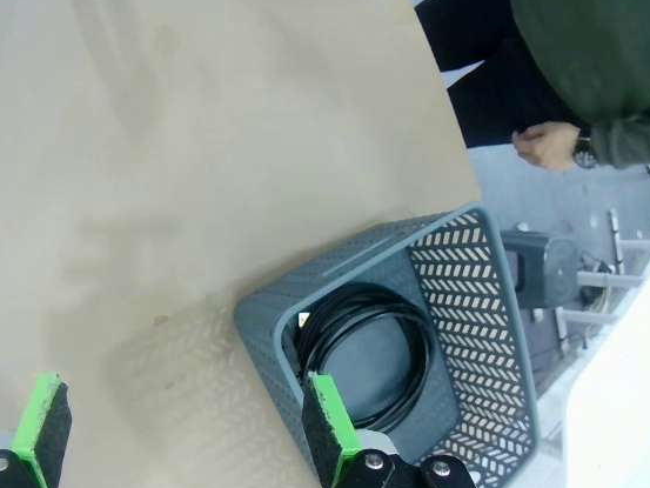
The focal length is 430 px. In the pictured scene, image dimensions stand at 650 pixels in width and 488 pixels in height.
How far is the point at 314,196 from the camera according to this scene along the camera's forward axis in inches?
14.63

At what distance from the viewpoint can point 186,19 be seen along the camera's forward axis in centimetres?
37.9

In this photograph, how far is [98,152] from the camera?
1.189 ft

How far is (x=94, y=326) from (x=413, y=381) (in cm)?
31.6

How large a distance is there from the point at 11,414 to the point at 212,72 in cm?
39.0

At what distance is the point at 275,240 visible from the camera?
14.46 inches

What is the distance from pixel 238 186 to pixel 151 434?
24.3cm

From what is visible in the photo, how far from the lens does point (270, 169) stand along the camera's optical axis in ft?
1.22

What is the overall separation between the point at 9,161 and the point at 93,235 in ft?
0.37

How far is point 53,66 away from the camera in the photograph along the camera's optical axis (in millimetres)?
334

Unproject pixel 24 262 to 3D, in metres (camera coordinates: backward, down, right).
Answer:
(-0.327, 0.013, -0.276)

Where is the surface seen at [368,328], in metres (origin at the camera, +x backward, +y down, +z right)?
(-0.405, 0.081, 0.042)

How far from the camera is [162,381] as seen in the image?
353 millimetres

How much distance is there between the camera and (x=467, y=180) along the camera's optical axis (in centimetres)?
37.9

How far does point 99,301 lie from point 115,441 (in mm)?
136

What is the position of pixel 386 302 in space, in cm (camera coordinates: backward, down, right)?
(-39.0, 5.4, 5.7)

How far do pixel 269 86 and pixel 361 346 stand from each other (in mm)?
260

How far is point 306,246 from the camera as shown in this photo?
36.8 cm
